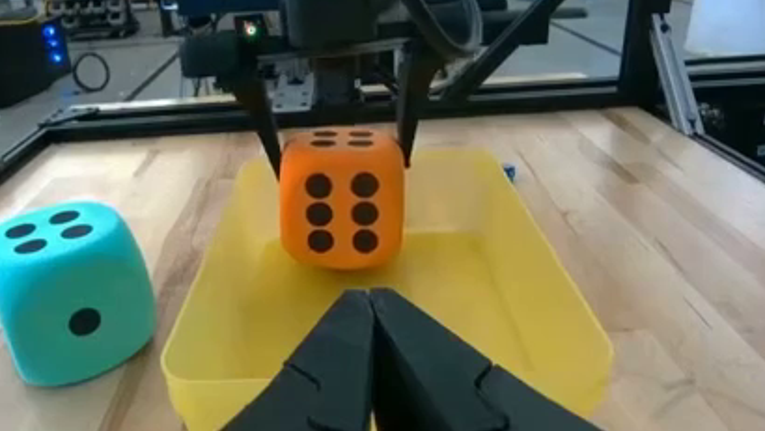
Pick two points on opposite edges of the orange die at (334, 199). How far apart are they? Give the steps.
Physical size ≈ 8.0 cm
Edges: (280, 199), (403, 199)
Size in pixels = 403 - 280 = 123 px
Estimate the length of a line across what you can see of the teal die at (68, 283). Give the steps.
Physical size ≈ 10.4 cm
Edges: (41, 210), (102, 372)
Size in pixels = √((102 - 41)² + (372 - 210)²) = 173 px
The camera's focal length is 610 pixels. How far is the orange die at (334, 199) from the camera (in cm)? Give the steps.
Depth = focal length × physical size / size in pixels = 610 × 8.0 / 123 = 39.7 cm
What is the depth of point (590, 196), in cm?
51.6
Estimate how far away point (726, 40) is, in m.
3.495
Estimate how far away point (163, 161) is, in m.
0.676
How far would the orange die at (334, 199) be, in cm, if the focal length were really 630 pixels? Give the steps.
Depth = focal length × physical size / size in pixels = 630 × 8.0 / 123 = 41.0 cm
